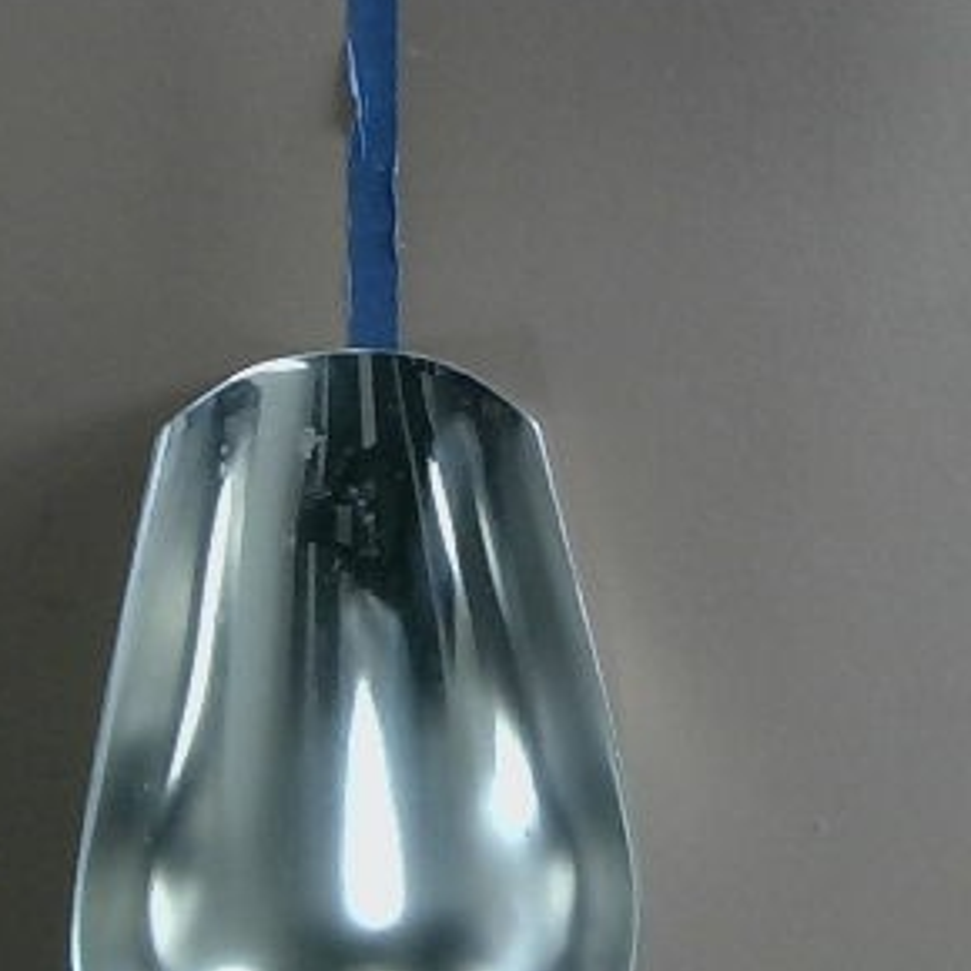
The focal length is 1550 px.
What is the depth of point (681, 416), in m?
0.308
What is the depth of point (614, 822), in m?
0.282
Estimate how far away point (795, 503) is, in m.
0.309
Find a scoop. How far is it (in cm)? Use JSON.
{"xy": [356, 868], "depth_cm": 27.7}
